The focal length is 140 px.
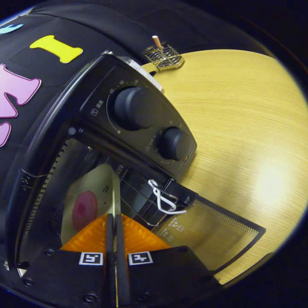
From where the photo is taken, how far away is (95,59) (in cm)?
6.9

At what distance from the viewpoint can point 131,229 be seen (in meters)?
0.10

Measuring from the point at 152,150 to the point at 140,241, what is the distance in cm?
8.9

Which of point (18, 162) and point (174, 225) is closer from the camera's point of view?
point (174, 225)

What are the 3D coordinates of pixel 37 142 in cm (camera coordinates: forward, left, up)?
(6.0, 6.6, 0.9)

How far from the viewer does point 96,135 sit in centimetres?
8.8

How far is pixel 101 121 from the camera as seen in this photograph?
0.278ft

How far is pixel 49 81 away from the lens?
1.291ft

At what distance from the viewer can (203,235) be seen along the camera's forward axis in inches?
5.70

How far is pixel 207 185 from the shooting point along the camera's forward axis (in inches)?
7.34

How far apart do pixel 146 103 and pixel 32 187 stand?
0.10 m

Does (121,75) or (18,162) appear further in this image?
(18,162)

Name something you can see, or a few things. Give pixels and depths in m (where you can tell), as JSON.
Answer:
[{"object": "oven door", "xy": [212, 232], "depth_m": 0.140}, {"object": "pale plate", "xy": [95, 188]}, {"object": "toaster oven", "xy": [75, 141]}, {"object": "wooden handle", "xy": [156, 42]}, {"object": "wooden table", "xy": [245, 129]}]

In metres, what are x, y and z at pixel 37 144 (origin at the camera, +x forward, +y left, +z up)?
(0.060, 0.065, 0.008)

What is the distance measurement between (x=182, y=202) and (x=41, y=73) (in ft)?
2.31

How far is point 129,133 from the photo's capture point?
0.10 m

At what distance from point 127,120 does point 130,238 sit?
0.10 meters

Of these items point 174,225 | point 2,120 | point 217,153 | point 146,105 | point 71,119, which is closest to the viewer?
point 71,119
